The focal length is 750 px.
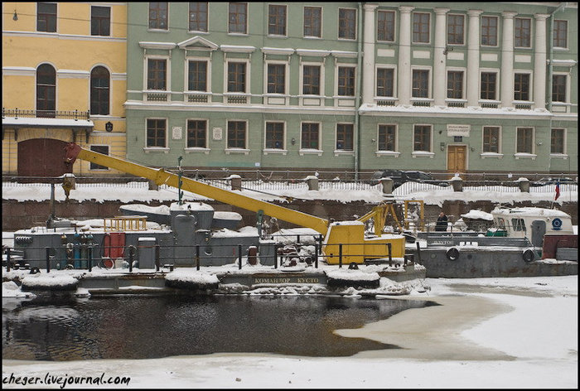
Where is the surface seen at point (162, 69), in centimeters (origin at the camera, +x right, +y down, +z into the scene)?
(-749, -744, 4412)

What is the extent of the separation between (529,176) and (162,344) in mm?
34684

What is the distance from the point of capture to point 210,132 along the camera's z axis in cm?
4453

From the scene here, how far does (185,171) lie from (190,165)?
1.87 m

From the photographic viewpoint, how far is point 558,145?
4919cm

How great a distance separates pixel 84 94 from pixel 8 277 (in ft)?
75.6

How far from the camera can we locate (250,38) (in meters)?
45.0

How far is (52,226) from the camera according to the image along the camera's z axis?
24.5 meters

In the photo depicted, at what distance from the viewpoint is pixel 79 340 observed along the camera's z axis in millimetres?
17828

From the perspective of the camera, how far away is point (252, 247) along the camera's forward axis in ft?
80.9

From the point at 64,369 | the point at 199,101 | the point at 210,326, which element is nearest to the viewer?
the point at 64,369

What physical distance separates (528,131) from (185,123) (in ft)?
71.8

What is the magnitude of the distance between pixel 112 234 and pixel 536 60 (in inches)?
1324

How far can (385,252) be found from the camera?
25125 millimetres

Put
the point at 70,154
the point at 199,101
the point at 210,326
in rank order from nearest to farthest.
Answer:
1. the point at 210,326
2. the point at 70,154
3. the point at 199,101

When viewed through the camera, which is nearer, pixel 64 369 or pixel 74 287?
pixel 64 369

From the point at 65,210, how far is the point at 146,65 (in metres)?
12.4

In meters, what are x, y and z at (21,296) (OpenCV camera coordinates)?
(-8.08, 3.05, 22.53)

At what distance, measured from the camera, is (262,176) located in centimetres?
4262

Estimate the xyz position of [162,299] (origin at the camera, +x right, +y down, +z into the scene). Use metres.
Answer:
(-3.89, 3.18, 22.94)

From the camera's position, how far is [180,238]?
24.3 metres

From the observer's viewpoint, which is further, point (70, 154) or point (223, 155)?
point (223, 155)

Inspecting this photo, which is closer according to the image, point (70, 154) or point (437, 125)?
point (70, 154)
